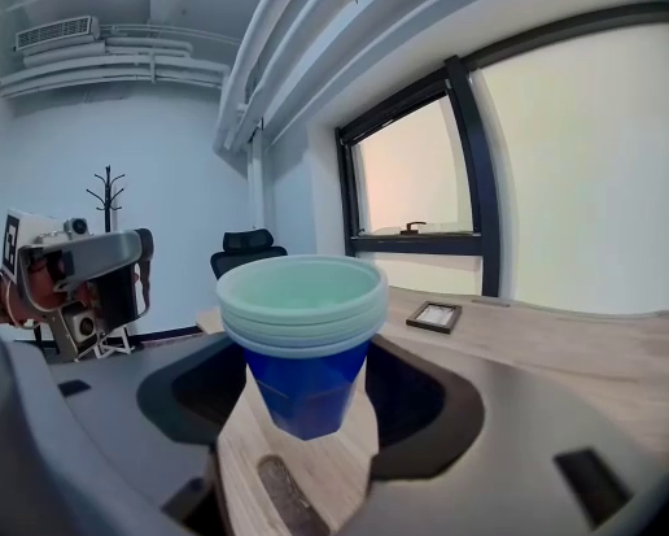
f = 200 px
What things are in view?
Stacked cups, gripper, another robot arm, coat rack, office chair, window, small frame, table, pipes.

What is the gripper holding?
It is holding a stack of nested cups, with a blue one at the bottom.

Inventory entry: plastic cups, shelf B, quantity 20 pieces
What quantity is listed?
The listed quantity is 20 pieces.

When you look at this picture and think about how far things are from the camera, which would you say is nearer, the paper cups seen at x=304, y=340 or point x=402, y=188?
paper cups seen at x=304, y=340

Please report the distance between the lens and point x=415, y=249. Give it in mm.
1085

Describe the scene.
A gripper is over a light wooden table in a room with pale walls and overhead pipes. Another robot arm, a coat rack and a black office chair are on the left and in the back. A dark-framed window is on the right, with a small dark frame lying on the table near it.

What's the distance to point x=197, y=70 from the camera position, in mm?
1013

Point x=460, y=131 — depth, in mm?
706

